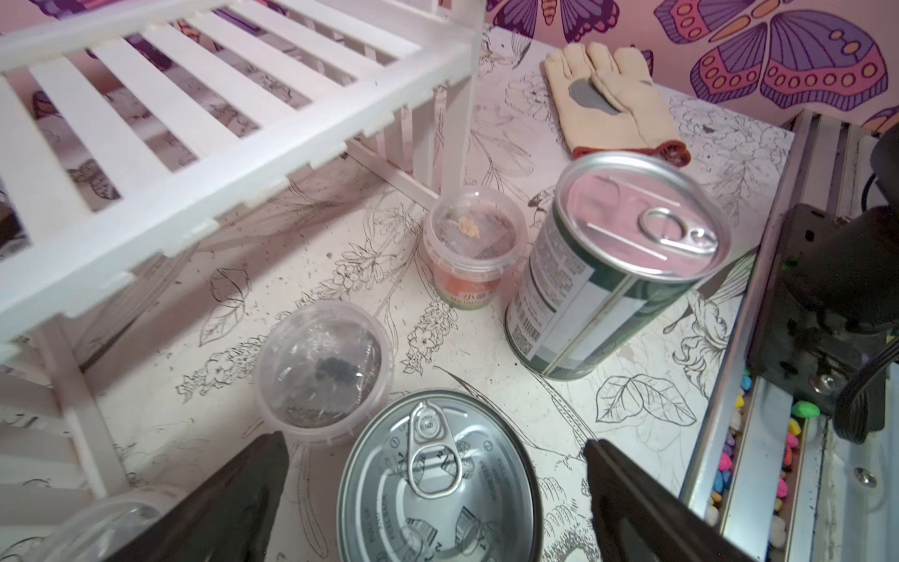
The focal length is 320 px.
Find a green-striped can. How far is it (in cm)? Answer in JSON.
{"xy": [635, 232], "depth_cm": 13.9}
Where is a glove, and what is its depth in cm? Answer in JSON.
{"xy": [613, 110], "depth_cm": 39.6}
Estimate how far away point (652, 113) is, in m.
0.381
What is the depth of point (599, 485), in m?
0.090
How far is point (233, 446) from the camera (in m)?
0.196
